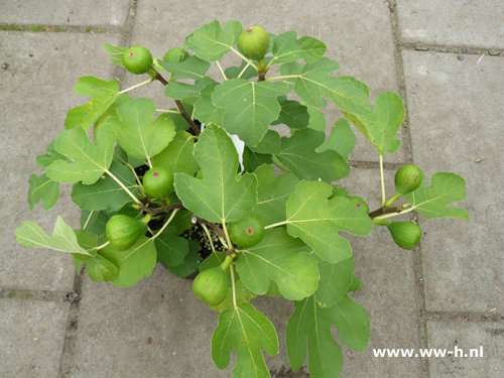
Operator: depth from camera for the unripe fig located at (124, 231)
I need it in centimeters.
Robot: 45.5 cm from the camera.
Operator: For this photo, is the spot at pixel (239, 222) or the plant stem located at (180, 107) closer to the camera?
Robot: The spot at pixel (239, 222), it seems.
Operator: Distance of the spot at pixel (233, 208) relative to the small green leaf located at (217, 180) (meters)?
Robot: Straight line: 0.028 m.
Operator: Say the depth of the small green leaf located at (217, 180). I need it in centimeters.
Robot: That's 45.2 cm.
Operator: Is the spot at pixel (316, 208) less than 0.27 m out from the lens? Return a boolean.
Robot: False
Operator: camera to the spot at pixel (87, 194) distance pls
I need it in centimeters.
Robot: About 50.3 cm.
